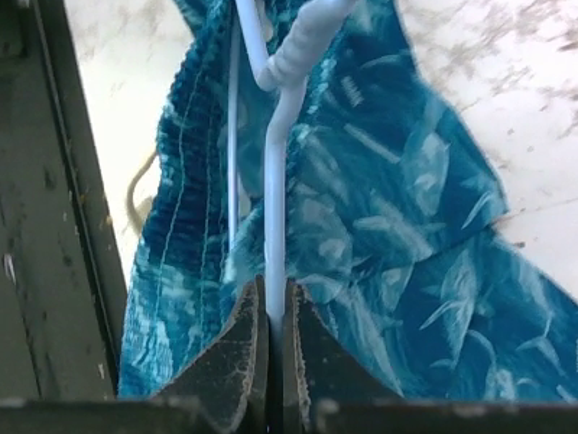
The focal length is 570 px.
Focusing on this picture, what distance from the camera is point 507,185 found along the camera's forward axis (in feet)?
1.619

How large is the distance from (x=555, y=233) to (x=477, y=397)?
164 millimetres

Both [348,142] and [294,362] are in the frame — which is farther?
[348,142]

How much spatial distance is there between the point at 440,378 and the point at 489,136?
0.706ft

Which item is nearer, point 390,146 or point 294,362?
point 294,362

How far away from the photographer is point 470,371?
1.406 feet

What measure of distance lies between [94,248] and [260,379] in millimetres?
433

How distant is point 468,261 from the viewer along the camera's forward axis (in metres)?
0.450

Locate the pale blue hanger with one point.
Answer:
[275,172]

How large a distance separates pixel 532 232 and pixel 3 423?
0.509 metres

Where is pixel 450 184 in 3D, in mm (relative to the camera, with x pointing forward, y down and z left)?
(453, -26, -129)

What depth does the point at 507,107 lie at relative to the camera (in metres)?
0.502

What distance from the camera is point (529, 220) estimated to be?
490 mm

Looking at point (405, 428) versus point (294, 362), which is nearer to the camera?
point (405, 428)

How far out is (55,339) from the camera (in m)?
0.469

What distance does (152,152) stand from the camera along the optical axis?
49.2 centimetres

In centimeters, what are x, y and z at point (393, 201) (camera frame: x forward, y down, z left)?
(44.5, -1.2, -8.2)

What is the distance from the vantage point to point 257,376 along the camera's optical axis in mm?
86
